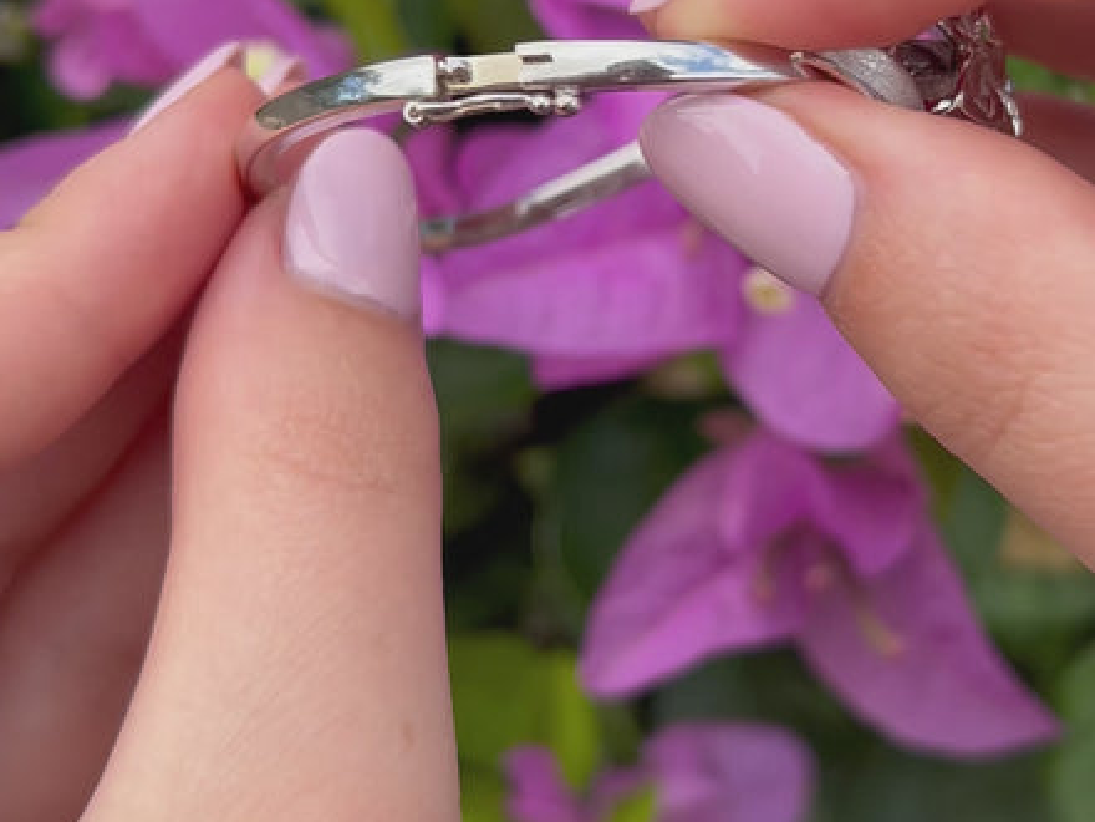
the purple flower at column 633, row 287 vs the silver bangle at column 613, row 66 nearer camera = silver bangle
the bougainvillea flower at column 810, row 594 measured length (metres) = 0.045
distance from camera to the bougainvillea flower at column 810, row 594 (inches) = 9.1
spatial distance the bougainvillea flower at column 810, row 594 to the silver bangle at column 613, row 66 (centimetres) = 9.4
